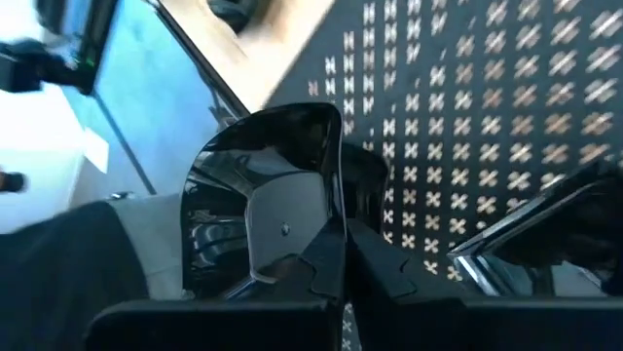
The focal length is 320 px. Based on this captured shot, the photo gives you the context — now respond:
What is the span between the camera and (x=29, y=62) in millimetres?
570

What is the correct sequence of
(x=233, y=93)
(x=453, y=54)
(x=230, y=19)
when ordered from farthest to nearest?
(x=233, y=93), (x=230, y=19), (x=453, y=54)

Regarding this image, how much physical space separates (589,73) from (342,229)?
0.345 ft

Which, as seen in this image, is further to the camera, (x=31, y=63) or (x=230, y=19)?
(x=31, y=63)

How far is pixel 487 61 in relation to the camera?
0.423 ft

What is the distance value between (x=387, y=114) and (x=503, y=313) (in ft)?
0.427

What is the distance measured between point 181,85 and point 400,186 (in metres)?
0.458

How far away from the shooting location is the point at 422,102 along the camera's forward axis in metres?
0.146

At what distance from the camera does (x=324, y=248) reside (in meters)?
0.080

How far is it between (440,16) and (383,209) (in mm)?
92

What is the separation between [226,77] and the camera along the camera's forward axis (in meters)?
0.438

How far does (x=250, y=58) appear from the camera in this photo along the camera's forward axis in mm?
410

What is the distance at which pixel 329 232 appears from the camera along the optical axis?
9.2 centimetres

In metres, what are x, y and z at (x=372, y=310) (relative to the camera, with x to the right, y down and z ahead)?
(0.013, 0.030, 0.071)

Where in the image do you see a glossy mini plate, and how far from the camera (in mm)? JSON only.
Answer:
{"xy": [268, 211], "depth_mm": 139}

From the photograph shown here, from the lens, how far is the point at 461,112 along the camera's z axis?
13.6cm

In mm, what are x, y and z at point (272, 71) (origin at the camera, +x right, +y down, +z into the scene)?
(-56, -129, 391)

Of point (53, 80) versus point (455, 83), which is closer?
point (455, 83)
